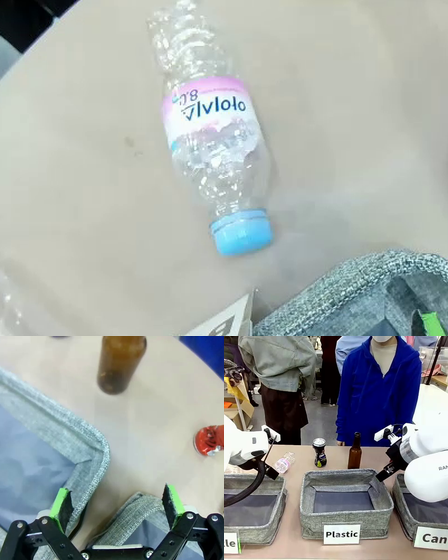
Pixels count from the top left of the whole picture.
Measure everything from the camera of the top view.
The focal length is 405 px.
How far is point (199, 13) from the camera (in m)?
0.278
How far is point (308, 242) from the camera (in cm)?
24.9
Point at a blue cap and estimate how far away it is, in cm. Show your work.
Pixel: (243, 234)
Opposite edges: (215, 241), (269, 223)
Size in the image = √((269 − 215)² + (241 − 223)²) = 57 px
True size ≈ 3.2 cm
Distance from the camera = focal length × true size / size in the image = 405 × 3.2 / 57 = 22.7 cm
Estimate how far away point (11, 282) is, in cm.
28.3
